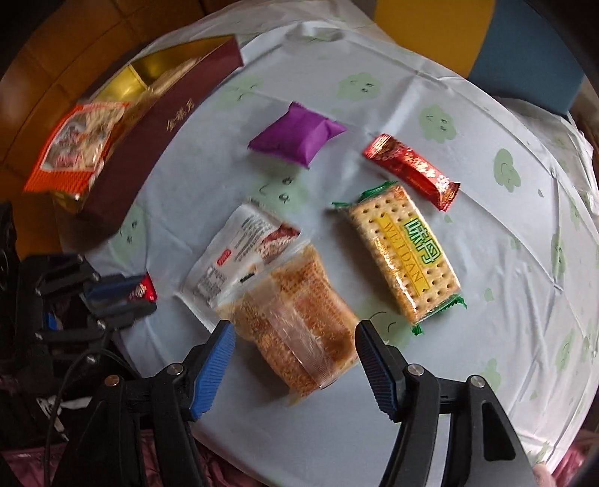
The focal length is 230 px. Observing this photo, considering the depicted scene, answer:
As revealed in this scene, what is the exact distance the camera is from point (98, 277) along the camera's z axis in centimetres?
13.4

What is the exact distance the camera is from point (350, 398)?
135 millimetres

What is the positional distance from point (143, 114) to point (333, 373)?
251 mm

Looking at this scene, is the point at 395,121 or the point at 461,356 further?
the point at 395,121

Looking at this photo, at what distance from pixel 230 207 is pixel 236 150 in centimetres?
5.8

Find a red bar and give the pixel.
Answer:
(412, 171)

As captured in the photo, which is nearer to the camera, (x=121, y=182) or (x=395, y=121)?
(x=121, y=182)

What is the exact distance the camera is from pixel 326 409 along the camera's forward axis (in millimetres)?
134

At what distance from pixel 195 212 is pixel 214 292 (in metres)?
0.07

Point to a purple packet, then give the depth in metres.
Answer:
[300,135], 0.151 metres

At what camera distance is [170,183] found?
7.14 inches

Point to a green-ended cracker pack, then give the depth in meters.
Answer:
(404,255), 0.136 meters

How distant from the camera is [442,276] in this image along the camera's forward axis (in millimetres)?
131

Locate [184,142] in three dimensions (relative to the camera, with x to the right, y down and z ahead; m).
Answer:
(-0.111, -0.120, 0.191)

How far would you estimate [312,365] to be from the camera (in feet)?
0.39

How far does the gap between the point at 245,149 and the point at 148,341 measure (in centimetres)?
18.3

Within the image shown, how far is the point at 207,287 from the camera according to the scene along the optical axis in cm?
14.4

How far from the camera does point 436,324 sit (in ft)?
0.46

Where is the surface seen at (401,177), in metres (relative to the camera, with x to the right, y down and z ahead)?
(0.087, -0.068, 0.163)

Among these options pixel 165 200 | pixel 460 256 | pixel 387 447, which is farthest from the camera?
pixel 165 200
